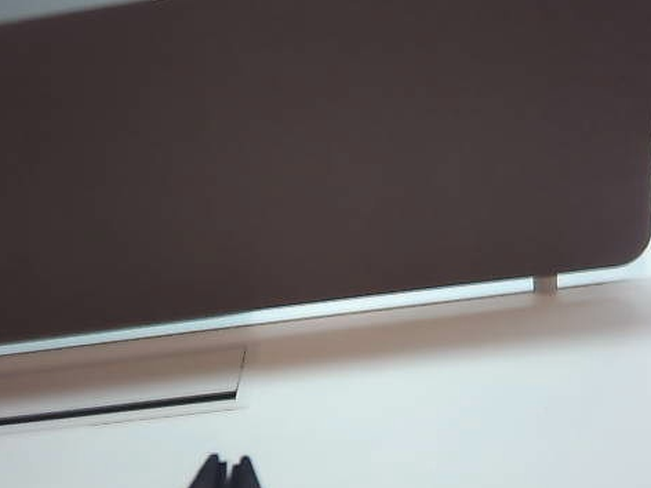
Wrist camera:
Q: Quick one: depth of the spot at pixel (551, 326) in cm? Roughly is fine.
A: 62 centimeters.
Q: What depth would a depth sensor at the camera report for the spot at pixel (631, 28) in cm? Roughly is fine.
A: 56 centimeters.
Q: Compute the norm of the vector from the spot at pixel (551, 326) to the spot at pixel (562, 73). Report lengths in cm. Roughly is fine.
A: 24 centimeters.
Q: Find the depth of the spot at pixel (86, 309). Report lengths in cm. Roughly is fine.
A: 67 centimeters.
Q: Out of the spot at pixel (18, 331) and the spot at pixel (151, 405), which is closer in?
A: The spot at pixel (151, 405).
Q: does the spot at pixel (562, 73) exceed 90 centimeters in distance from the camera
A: No.
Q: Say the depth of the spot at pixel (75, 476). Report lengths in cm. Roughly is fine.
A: 49 centimeters.
